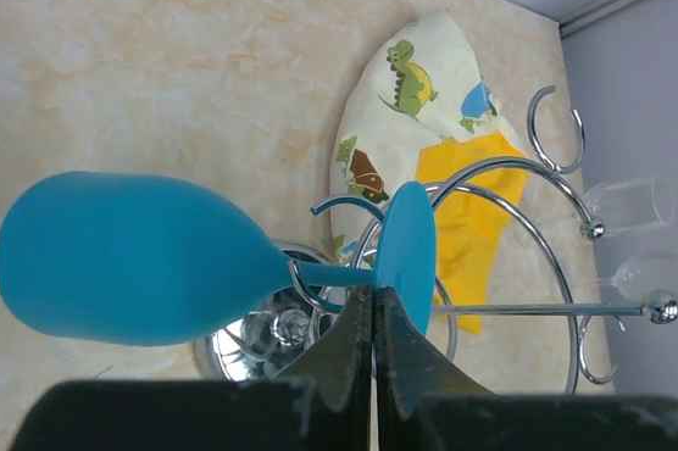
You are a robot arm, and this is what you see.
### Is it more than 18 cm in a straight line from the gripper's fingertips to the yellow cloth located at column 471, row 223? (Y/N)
Y.

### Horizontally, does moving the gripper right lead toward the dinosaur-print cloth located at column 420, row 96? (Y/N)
Y.

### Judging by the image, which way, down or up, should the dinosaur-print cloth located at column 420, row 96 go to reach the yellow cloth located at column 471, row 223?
down

